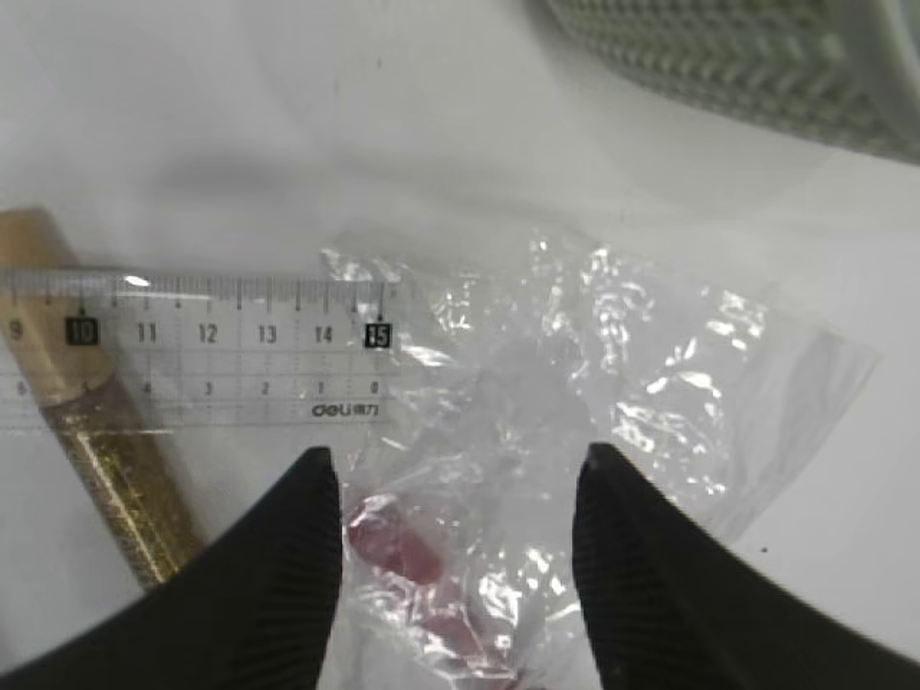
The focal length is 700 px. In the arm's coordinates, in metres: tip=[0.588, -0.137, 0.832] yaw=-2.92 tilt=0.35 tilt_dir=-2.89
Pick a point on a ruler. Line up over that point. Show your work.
Ruler: at (201, 354)
Going straight down, the gripper lands at: (387, 358)
Error right in the picture: about -0.038 m
Error up in the picture: about 0.015 m
Picture right, in the arm's axes = (cos(yaw), sin(yaw)) = (cos(-2.92), sin(-2.92)) = (-0.976, -0.220)
Picture up, in the arm's axes = (-sin(yaw), cos(yaw)) = (0.220, -0.976)
Move = error right * picture right + error up * picture up = -0.038 * (-0.976, -0.220) + 0.015 * (0.220, -0.976) = (0.040, -0.006) m
Target = tip + move = (0.588, -0.137) + (0.040, -0.006) = (0.628, -0.143) m
Distance to move = sqrt(0.040^2 + (-0.006)^2) = 0.040 m
Lined up to begin with (within 0.02 m)? 0.040 >= 0.02, so no
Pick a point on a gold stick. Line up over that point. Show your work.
Gold stick: at (115, 476)
Going straight down, the gripper lands at: (387, 358)
Error right in the picture: about -0.055 m
Error up in the picture: about -0.009 m
Picture right, in the arm's axes = (cos(yaw), sin(yaw)) = (cos(-2.92), sin(-2.92)) = (-0.976, -0.220)
Picture up, in the arm's axes = (-sin(yaw), cos(yaw)) = (0.220, -0.976)
Move = error right * picture right + error up * picture up = -0.055 * (-0.976, -0.220) + (-0.009) * (0.220, -0.976) = (0.052, 0.021) m
Target = tip + move = (0.588, -0.137) + (0.052, 0.021) = (0.640, -0.116) m
Distance to move = sqrt(0.052^2 + 0.021^2) = 0.056 m
Lined up to begin with (within 0.02 m)? 0.056 >= 0.02, so no
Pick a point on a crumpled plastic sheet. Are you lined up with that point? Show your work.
Crumpled plastic sheet: at (604, 360)
Going straight down, the gripper lands at: (387, 358)
Error right in the picture: about 0.057 m
Error up in the picture: about -0.011 m
Picture right, in the arm's axes = (cos(yaw), sin(yaw)) = (cos(-2.92), sin(-2.92)) = (-0.976, -0.220)
Picture up, in the arm's axes = (-sin(yaw), cos(yaw)) = (0.220, -0.976)
Move = error right * picture right + error up * picture up = 0.057 * (-0.976, -0.220) + (-0.011) * (0.220, -0.976) = (-0.058, -0.002) m
Target = tip + move = (0.588, -0.137) + (-0.058, -0.002) = (0.530, -0.139) m
Distance to move = sqrt((-0.058)^2 + (-0.002)^2) = 0.058 m
Lined up (within 0.02 m)? 0.058 >= 0.02, so no
